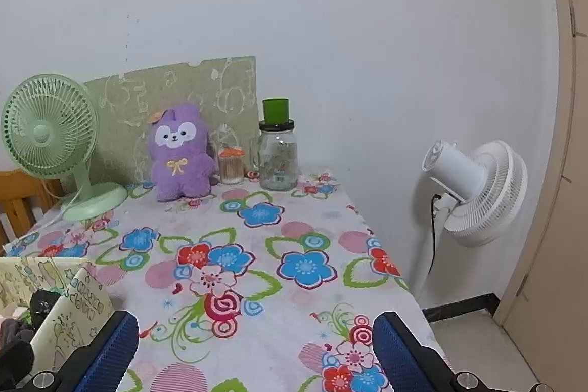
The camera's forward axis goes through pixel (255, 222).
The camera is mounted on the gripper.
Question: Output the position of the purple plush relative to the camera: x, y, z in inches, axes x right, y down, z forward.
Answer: (-5.8, -4.8, 24.4)

